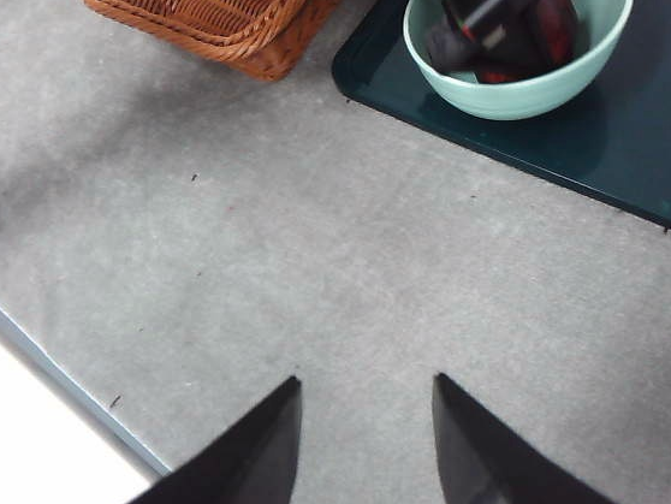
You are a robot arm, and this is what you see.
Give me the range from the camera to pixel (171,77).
roughly 44.4 cm
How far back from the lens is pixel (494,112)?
roughly 28.7 cm
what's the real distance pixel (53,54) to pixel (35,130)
roughly 8.4 cm
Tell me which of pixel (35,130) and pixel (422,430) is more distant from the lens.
pixel (35,130)
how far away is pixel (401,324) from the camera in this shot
roughly 30.1 cm
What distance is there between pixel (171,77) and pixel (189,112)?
roughly 4.4 cm
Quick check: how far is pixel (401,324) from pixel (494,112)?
roughly 12.5 cm
